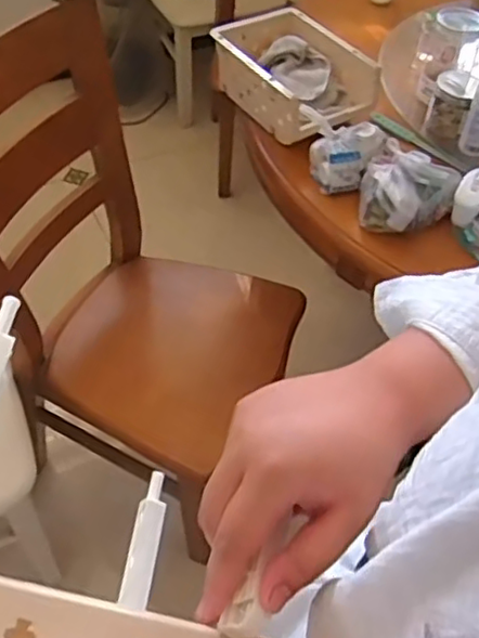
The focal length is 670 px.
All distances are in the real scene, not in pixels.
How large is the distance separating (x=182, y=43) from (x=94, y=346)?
51.90 inches

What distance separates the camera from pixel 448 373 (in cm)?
39.9

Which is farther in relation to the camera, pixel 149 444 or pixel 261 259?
pixel 261 259

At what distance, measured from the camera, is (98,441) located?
1343mm

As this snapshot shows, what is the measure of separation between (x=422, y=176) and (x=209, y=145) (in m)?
1.384

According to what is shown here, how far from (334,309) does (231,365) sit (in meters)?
0.817

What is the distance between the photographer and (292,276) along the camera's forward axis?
2086mm

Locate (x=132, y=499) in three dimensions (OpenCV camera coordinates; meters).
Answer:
(-0.239, 0.388, 1.561)

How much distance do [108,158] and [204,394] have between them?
470mm

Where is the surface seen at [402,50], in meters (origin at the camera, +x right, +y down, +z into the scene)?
(0.324, -0.535, 1.272)

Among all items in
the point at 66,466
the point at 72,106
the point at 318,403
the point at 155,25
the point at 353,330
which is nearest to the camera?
the point at 318,403

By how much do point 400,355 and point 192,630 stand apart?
0.182 m

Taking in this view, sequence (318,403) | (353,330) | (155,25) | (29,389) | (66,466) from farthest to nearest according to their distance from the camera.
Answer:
1. (155,25)
2. (353,330)
3. (66,466)
4. (29,389)
5. (318,403)

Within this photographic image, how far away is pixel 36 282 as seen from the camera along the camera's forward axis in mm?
1879

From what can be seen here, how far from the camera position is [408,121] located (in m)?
1.182

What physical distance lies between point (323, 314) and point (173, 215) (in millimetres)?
551

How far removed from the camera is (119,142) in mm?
1214

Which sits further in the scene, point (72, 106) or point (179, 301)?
point (179, 301)

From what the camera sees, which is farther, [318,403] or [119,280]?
[119,280]

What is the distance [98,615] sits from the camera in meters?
0.333

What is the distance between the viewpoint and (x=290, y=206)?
1.084m

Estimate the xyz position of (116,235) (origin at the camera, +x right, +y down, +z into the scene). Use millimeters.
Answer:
(-253, -175, 1355)

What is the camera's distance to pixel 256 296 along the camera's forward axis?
1.351 m
